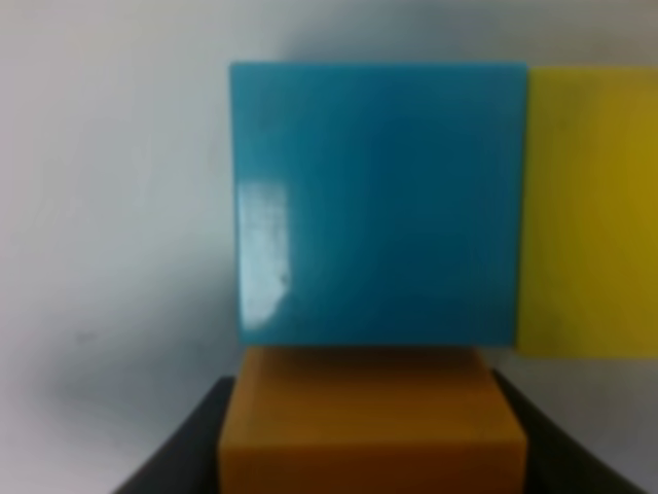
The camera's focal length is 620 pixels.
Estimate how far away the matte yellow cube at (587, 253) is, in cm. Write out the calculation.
Physical size ≈ 4.2 cm
Endpoints: (587, 68), (587, 357)
Size in pixels = 357 - 68 = 289 px
Distance from the camera = focal length · physical size / size in pixels = 620 · 4.2 / 289 = 9.0 cm
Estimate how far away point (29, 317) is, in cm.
13.8
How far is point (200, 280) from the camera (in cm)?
13.6
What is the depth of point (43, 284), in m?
0.137
